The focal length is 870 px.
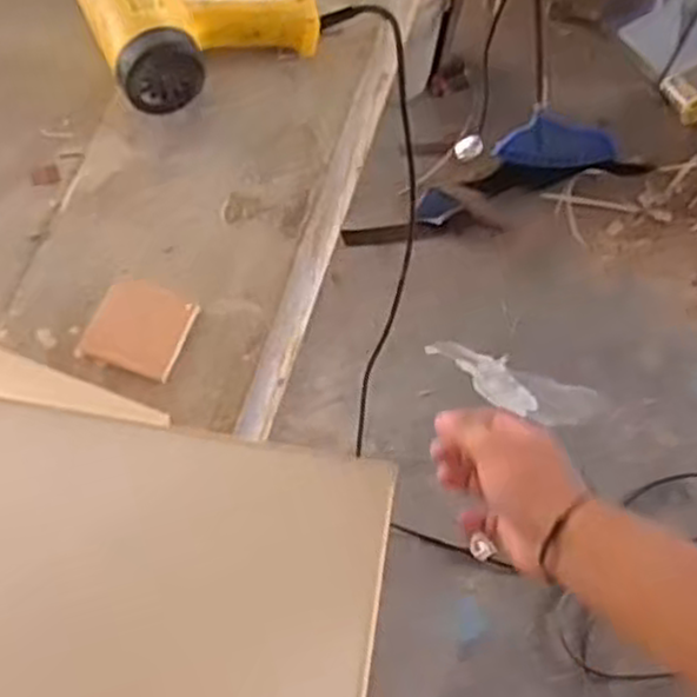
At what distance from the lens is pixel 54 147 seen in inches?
29.61

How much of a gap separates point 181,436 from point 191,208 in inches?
8.19

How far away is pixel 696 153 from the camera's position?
6.223ft

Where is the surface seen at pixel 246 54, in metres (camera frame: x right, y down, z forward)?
(-0.091, -0.255, 0.792)

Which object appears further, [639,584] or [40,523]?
[40,523]

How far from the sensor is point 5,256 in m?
0.697

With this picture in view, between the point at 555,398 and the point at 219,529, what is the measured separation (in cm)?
108.5

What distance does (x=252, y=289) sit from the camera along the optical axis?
69.4 cm

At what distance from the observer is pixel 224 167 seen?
2.429 ft

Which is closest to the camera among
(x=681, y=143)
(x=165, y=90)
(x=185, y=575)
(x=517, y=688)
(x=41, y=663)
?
(x=41, y=663)

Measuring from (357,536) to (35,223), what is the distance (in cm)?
36.5

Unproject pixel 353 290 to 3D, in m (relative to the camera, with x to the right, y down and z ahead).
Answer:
(0.008, -0.104, 1.639)

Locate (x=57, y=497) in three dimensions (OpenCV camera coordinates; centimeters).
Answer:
(-19.1, 9.8, 55.8)

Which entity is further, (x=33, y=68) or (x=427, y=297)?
(x=427, y=297)

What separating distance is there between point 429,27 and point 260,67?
1.051 metres

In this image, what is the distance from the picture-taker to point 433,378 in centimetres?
156.3

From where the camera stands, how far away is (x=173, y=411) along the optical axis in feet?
2.080

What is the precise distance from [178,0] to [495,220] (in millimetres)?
1097

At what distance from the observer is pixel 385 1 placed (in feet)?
2.778

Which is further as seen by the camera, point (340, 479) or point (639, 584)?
point (340, 479)

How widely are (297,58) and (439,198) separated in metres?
1.000

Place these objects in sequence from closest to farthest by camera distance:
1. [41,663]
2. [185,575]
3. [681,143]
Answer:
1. [41,663]
2. [185,575]
3. [681,143]

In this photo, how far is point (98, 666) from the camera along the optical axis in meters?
0.539
